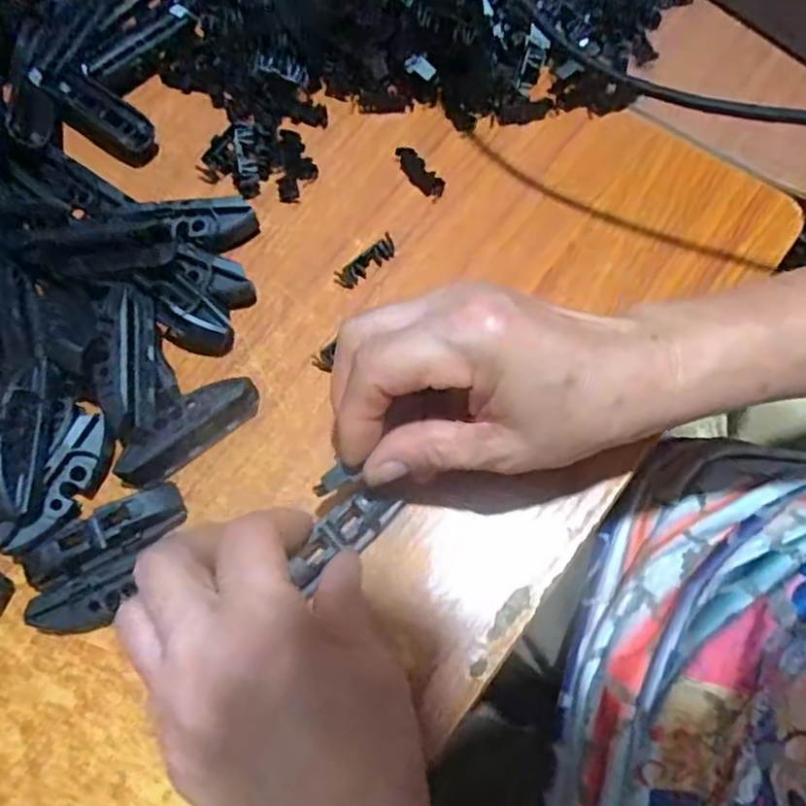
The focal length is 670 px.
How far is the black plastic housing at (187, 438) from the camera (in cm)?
31.4
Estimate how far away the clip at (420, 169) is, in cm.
36.8
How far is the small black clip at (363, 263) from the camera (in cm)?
35.0
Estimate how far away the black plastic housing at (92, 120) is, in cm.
38.3
